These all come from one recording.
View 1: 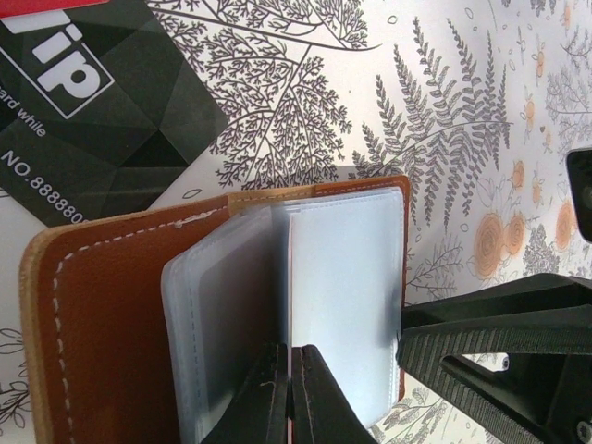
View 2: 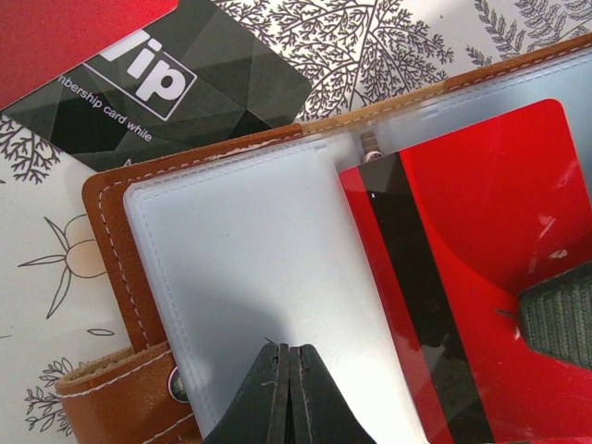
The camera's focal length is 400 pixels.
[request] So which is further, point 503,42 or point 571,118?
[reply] point 503,42
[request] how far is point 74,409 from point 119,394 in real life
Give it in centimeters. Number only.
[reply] 0.9
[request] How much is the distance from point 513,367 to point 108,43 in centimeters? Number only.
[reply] 12.8
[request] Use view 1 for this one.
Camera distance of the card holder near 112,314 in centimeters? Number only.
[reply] 8.7
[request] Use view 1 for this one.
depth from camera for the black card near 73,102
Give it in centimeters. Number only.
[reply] 8.8
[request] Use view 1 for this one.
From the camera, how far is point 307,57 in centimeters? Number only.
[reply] 13.4
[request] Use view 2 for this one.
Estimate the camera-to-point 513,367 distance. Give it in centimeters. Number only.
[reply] 10.2
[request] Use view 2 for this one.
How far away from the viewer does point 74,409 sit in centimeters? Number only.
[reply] 8.3
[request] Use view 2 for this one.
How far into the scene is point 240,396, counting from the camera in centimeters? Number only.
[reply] 6.7
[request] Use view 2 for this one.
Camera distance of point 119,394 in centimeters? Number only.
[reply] 8.5
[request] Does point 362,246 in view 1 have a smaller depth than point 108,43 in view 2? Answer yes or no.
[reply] No.
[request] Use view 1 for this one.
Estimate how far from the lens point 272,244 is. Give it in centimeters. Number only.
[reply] 12.4
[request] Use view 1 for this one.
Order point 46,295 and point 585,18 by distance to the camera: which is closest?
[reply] point 46,295
